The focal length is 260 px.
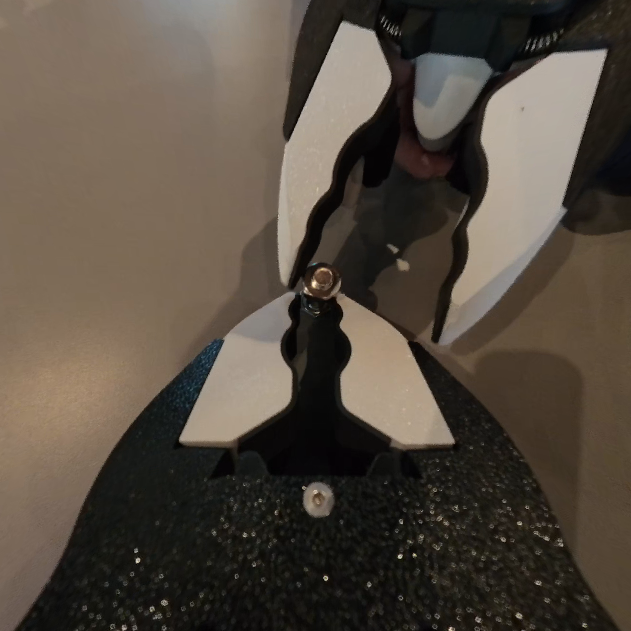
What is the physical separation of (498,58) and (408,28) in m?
0.03

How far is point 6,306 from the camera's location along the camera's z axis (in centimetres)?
13.4

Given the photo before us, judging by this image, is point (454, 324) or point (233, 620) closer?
point (233, 620)

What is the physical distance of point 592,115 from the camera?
0.244 ft

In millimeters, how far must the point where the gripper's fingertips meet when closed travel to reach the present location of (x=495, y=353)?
105

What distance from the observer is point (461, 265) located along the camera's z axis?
0.09 m

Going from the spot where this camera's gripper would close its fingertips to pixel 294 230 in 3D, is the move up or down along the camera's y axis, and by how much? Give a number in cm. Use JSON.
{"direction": "up", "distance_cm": 2.4}

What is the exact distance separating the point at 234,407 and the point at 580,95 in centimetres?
13.0

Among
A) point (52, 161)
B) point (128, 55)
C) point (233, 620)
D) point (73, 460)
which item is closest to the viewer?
point (233, 620)

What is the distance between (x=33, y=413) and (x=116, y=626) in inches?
5.27

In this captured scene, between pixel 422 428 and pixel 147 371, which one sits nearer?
pixel 422 428

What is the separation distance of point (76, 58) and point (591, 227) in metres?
0.37

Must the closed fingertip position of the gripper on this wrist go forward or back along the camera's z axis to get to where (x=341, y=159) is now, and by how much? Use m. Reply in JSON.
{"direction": "back", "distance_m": 0.047}

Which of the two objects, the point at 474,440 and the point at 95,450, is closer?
the point at 474,440

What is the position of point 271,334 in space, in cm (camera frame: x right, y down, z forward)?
(-1.6, 0.7, 9.8)

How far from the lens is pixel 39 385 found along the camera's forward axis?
125mm

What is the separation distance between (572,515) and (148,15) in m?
0.41

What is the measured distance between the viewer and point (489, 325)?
6.02 inches

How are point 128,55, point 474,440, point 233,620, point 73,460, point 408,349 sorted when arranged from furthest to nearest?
point 128,55 → point 73,460 → point 408,349 → point 474,440 → point 233,620

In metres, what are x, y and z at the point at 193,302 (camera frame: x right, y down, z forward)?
(-0.066, -0.007, 0.142)

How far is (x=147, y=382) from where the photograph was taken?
13.0cm

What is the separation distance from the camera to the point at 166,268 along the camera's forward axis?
0.481 ft

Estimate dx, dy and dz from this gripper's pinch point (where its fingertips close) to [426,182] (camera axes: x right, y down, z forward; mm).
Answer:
(74, -79, 32)

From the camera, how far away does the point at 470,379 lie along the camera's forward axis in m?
0.14

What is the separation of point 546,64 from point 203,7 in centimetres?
25.8

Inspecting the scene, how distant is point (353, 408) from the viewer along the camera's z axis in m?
0.07

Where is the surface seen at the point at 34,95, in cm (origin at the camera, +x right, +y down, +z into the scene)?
(-18.0, -14.1, 16.9)
